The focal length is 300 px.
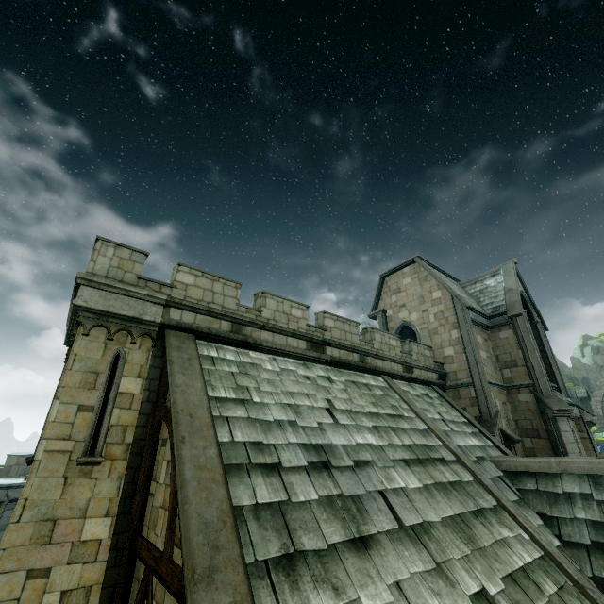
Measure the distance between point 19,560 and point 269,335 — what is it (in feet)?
24.1

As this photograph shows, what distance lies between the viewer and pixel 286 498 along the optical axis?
5.70 meters

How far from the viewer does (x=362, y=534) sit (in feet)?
19.1

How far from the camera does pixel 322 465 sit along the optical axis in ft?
22.8

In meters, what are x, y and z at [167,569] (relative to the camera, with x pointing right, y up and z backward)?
(-2.10, -4.18, -4.72)

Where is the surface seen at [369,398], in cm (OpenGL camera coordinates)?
(250, -359, -1121)

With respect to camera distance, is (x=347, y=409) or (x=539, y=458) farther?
(x=539, y=458)

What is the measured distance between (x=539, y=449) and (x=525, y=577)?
35.3 ft

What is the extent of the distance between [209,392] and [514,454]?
47.4ft

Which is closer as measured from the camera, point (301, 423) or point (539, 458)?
point (301, 423)

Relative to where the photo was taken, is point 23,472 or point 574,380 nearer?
point 23,472

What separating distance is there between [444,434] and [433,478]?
10.1 feet

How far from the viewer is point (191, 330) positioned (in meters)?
8.90

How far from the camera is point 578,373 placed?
2243 inches

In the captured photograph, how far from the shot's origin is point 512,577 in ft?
22.1

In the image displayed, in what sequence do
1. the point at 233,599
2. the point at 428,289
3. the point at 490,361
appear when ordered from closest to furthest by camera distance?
the point at 233,599 → the point at 490,361 → the point at 428,289

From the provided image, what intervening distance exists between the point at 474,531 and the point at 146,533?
758 cm

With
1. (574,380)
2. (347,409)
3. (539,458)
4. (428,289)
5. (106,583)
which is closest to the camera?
(106,583)

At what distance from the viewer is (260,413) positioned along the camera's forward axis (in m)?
7.47

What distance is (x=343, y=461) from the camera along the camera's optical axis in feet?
24.3

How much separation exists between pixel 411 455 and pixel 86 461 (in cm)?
849

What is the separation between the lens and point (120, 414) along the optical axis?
24.0ft

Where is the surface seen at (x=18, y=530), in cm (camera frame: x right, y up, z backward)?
(-531, -429, -566)
